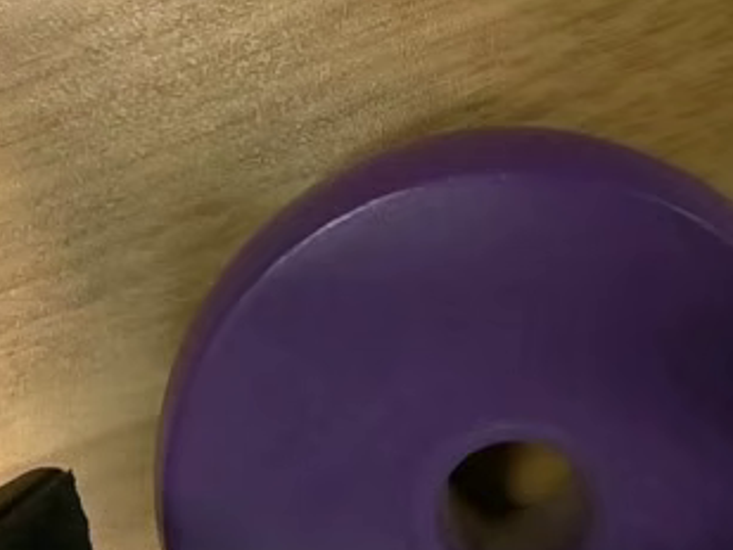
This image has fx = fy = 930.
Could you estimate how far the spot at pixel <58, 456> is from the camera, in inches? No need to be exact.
roughly 5in

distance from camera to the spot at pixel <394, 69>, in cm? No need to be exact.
roughly 11cm

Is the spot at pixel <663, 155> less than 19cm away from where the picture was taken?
yes

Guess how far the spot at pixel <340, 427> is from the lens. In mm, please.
roughly 96mm

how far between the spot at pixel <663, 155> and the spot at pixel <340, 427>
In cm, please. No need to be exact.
roughly 5cm

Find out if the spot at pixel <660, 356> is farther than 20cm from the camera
no

